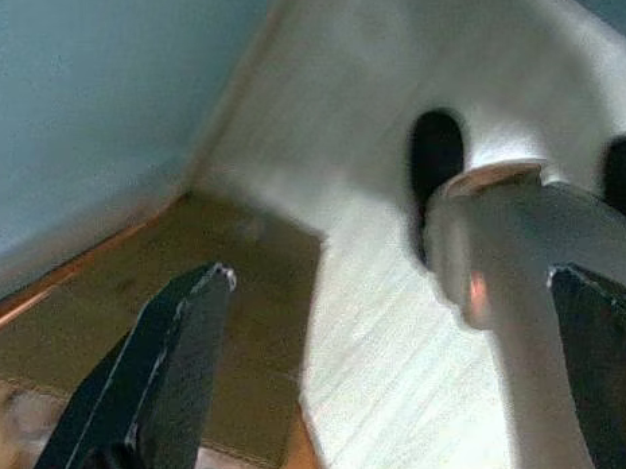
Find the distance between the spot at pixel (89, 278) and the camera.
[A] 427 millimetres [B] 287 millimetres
[A]
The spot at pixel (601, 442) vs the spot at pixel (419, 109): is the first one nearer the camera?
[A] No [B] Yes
[B]
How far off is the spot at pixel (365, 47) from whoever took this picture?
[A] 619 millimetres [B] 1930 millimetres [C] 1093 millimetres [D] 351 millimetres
[A]
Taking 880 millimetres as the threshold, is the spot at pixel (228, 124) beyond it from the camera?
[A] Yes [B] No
[B]
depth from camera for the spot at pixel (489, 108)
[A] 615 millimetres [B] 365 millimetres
[A]
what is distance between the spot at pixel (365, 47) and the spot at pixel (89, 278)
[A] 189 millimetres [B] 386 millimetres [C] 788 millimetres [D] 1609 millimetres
[B]
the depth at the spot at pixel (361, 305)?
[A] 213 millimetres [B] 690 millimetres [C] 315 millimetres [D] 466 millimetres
[B]
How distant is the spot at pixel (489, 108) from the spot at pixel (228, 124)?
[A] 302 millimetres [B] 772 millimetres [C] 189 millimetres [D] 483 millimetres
[A]
